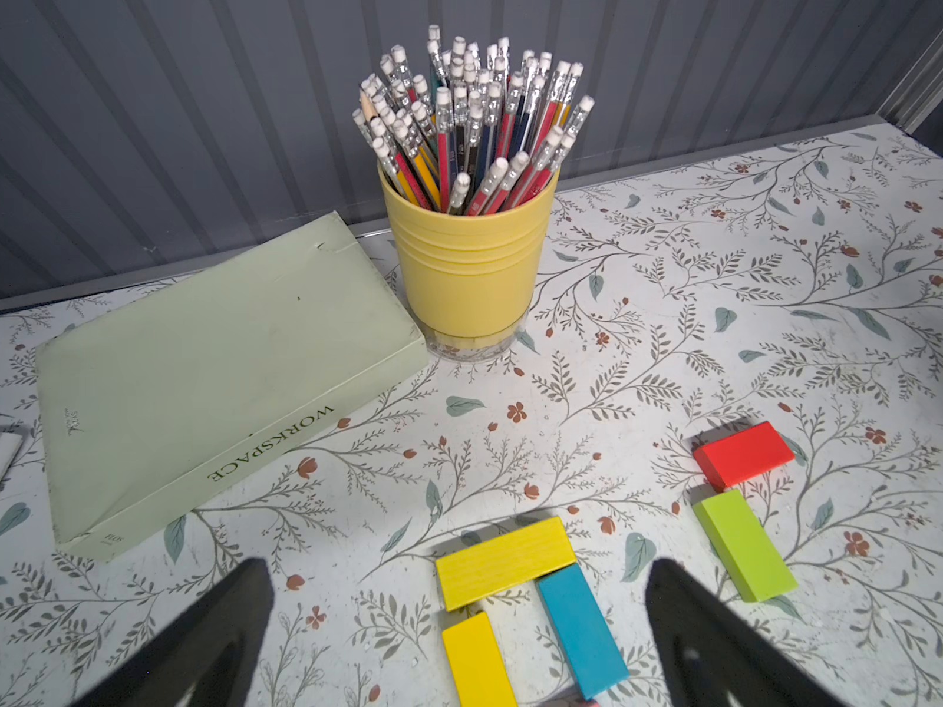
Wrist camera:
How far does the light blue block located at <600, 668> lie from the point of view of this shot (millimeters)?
230 mm
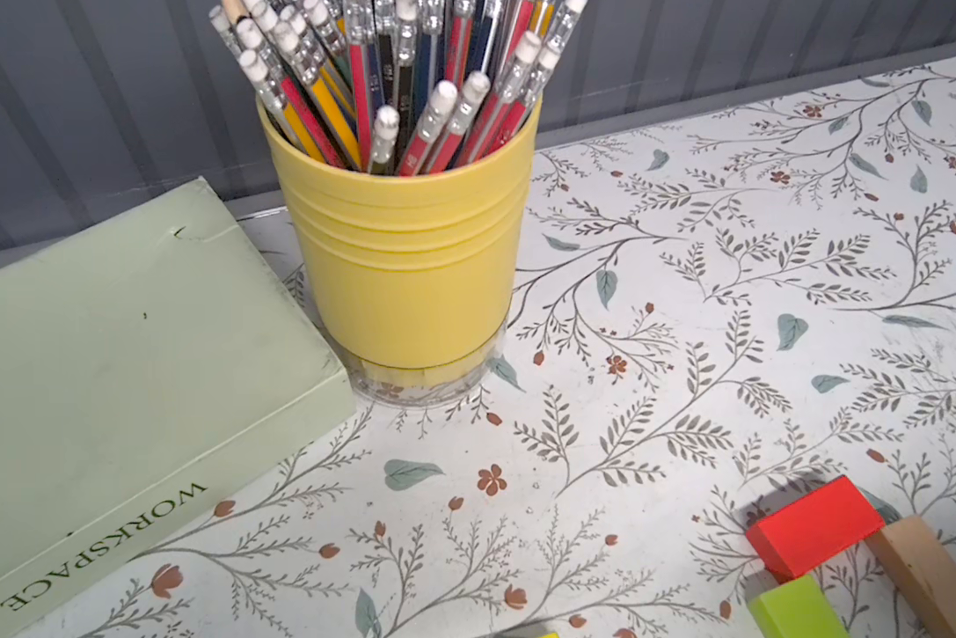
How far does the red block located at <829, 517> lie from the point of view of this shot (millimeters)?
300 mm
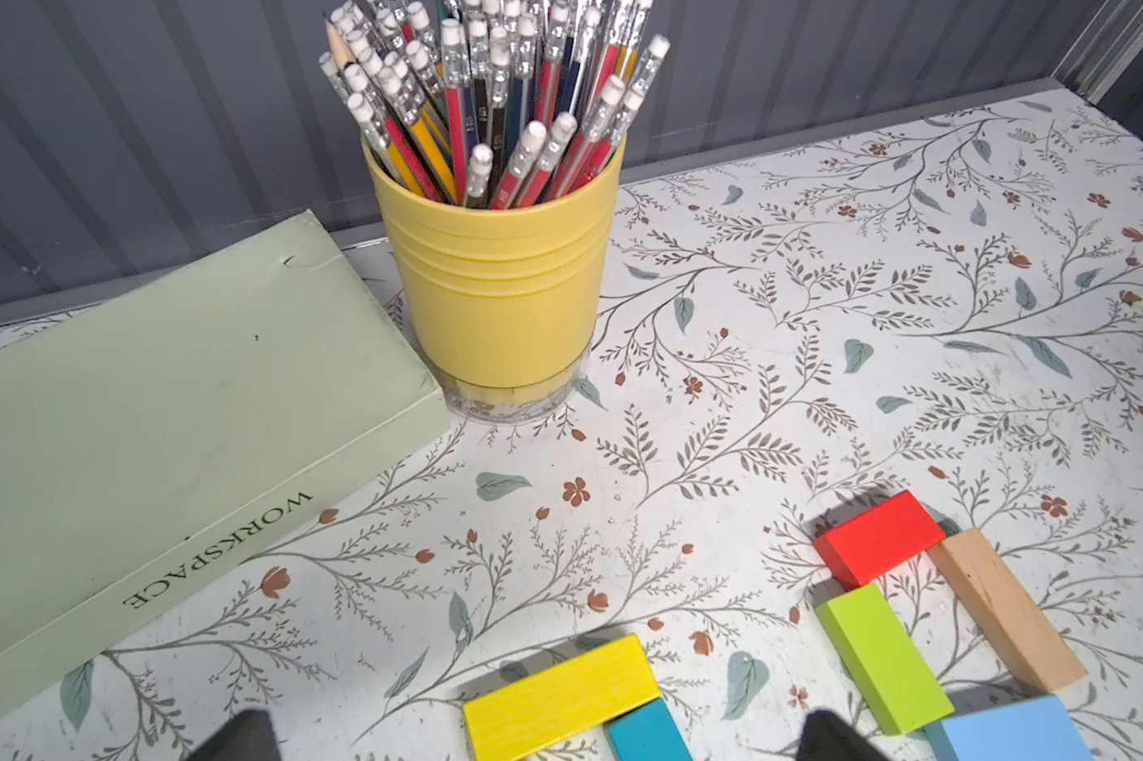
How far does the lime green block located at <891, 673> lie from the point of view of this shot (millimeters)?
262 mm
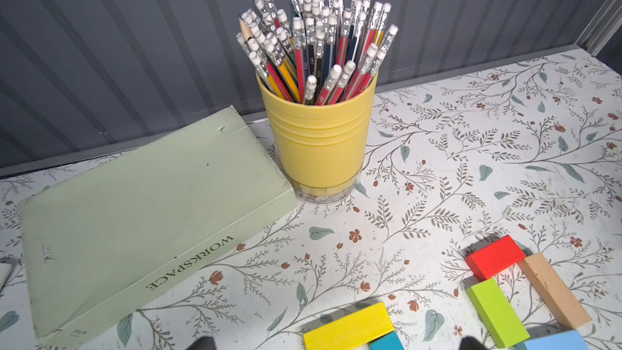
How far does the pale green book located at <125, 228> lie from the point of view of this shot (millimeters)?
283 mm
